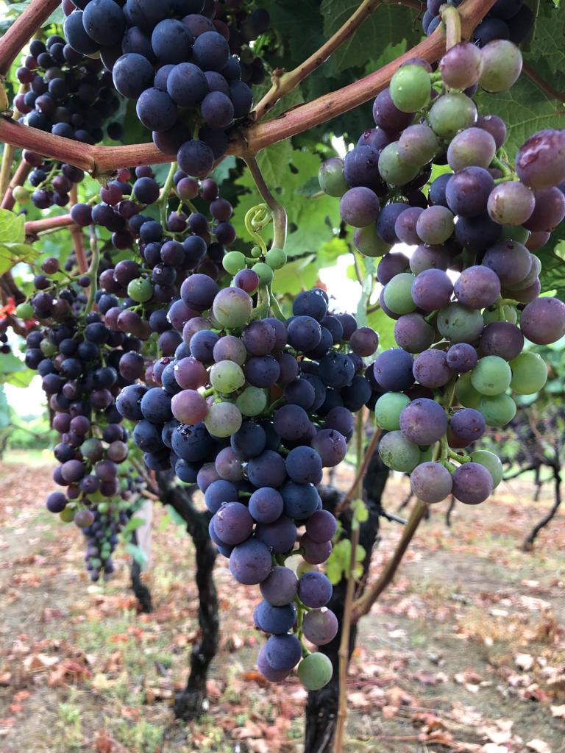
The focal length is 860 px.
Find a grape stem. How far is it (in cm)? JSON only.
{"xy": [270, 203], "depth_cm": 36.7}
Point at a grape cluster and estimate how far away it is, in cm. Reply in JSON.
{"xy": [258, 443], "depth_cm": 32.3}
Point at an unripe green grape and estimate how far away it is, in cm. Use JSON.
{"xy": [500, 65], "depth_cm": 27.2}
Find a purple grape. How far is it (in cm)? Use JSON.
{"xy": [424, 421], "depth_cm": 27.3}
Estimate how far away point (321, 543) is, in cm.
34.4
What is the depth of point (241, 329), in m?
0.325
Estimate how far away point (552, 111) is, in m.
0.418
